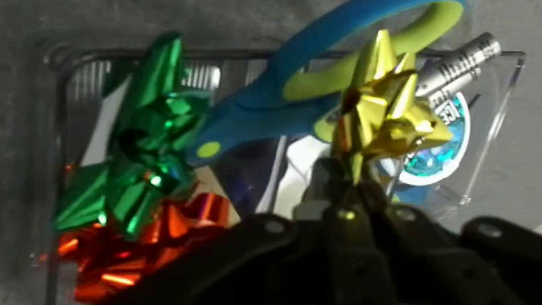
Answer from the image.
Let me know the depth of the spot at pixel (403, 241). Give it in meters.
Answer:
About 0.118 meters.
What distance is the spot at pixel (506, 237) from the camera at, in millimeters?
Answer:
I'd estimate 119 millimeters.
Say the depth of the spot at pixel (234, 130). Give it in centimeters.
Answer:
It's about 20.5 centimeters away.
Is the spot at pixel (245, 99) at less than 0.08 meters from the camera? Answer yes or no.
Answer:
No
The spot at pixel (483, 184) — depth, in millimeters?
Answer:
It's 560 millimeters away.
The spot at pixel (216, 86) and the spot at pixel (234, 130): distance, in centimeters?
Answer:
Roughly 4.5 centimeters in a straight line.
